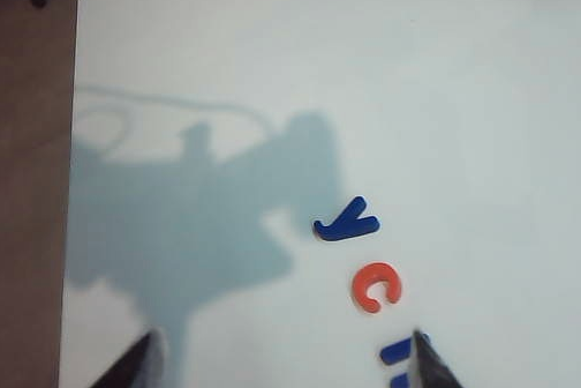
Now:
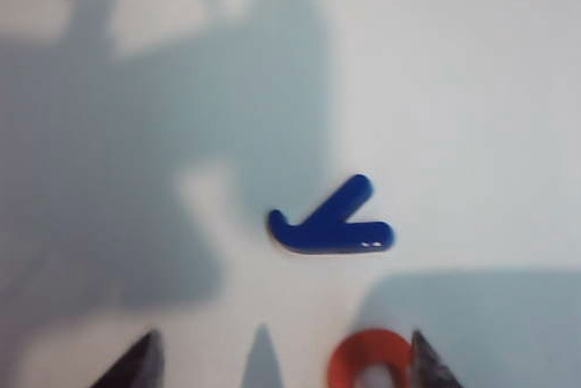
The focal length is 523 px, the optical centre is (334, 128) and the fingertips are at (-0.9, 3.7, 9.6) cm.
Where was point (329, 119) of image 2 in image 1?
[339, 172]
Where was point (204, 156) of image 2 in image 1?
[272, 204]
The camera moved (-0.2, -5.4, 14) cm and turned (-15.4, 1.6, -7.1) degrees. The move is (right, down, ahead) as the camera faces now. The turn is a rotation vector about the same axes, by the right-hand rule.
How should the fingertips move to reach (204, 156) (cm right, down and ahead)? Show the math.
Same point in image 1: (272, 204)
Lens distortion: small
Corrected for the turn = (272, 204) rotated by (15.4, -1.6, 7.1) degrees = (257, 54)
Disparity in y = 54 - 156 = -102 px
Pixels from centre = 54 - 128 = -74 px
Depth = (focal length * move down - pixels from centre * move ahead) / disparity = (523 * (-5.4) - (-74) * 14) / (-102) = (-2824.2 - (-1036)) / (-102) = -1788.2 / (-102) = 17.5 cm
Right of the camera = (x - centre x) * depth / focal length = (204 - 334) * 17.5 / 523 = -4.3 cm
Down from the camera = (y - centre y) * depth / focal length = (156 - 128) * 17.5 / 523 = 0.9 cm
From the fingertips = (right, down, depth) - fingertips = (-4.3, 0.9, 17.5) - (-0.9, 3.7, 9.6) = (-3.4, -2.8, 7.9) cm
Is that point where the fingertips would close? no
